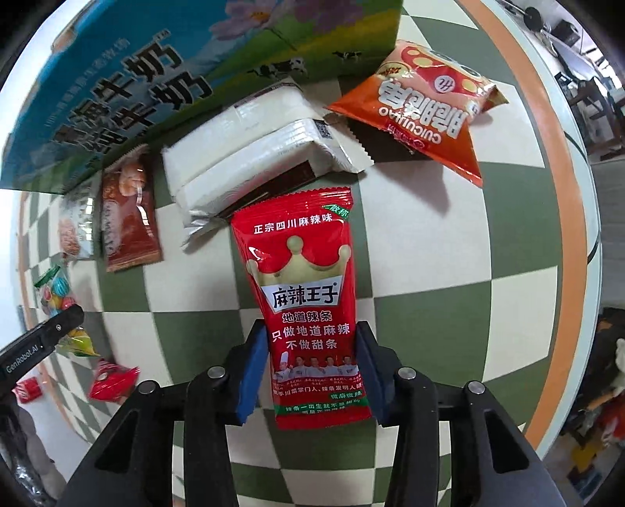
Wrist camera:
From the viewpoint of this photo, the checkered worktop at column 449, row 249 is 6 inches away.
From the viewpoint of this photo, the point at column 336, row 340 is 4 inches away.
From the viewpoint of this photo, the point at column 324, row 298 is 4 inches away.
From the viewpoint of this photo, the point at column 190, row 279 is 7 inches away.
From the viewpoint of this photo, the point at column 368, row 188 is 6 inches away.
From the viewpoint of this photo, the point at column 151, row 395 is 2 inches away.
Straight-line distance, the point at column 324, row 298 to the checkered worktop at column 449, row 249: 4 inches.
